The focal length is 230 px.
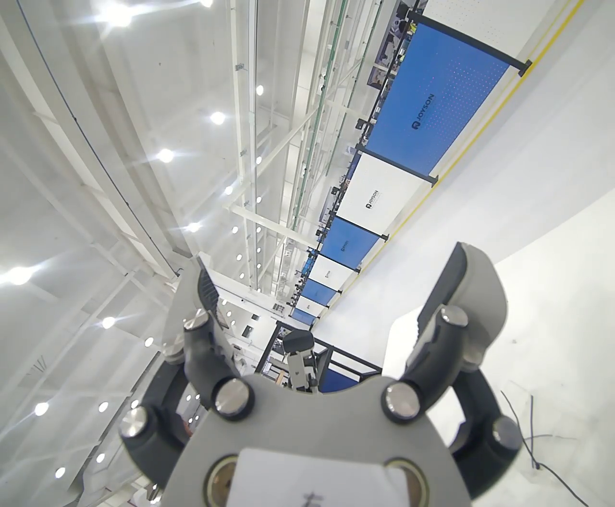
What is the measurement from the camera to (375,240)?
424.2cm

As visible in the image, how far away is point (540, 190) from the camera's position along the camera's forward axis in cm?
139.7

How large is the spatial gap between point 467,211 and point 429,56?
4.989ft

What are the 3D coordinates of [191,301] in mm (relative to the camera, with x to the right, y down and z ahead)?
(-46, 22, 92)

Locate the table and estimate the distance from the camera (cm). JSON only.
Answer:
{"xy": [552, 287], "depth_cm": 35.5}

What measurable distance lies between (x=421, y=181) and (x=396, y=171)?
0.380 meters

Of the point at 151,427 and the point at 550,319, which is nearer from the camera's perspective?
the point at 151,427

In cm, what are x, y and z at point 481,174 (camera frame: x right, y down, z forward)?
(170.8, -70.2, 219.6)

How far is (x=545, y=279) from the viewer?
0.372 metres

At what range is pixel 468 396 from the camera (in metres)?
0.073

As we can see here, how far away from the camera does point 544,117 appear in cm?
158.9

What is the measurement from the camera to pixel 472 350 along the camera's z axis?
7.2 cm

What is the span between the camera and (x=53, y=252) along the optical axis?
107.27 inches

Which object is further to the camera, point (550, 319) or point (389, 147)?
point (389, 147)

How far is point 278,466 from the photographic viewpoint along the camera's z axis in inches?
1.81

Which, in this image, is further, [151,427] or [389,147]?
[389,147]

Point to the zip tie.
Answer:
(532, 419)

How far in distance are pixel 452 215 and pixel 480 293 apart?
9.109 ft

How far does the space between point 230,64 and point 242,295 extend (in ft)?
14.755
